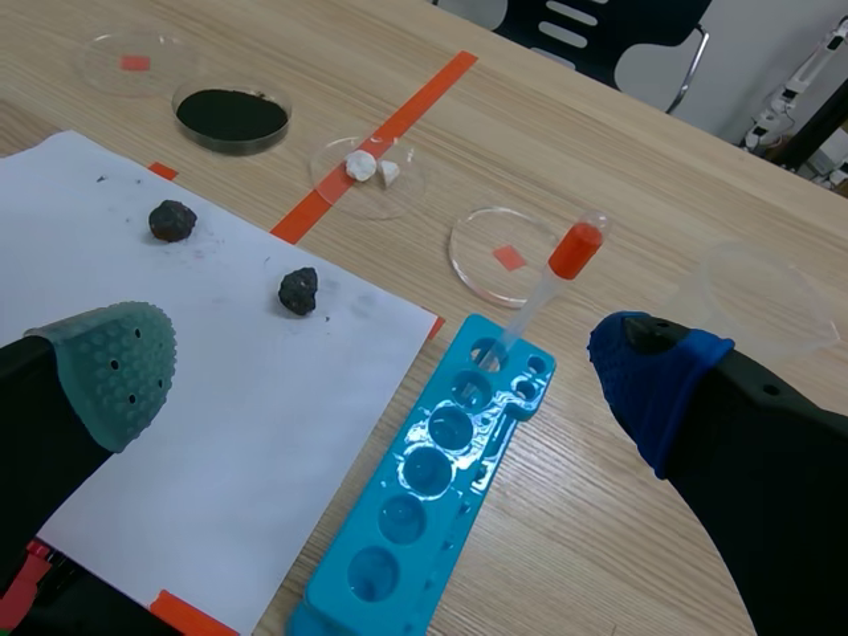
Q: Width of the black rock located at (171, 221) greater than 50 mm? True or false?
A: false
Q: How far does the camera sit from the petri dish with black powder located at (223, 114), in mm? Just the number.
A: 396
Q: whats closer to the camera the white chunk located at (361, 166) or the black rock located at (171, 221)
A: black rock
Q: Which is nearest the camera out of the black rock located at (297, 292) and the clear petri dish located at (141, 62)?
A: black rock
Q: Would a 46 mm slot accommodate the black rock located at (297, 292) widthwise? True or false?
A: true
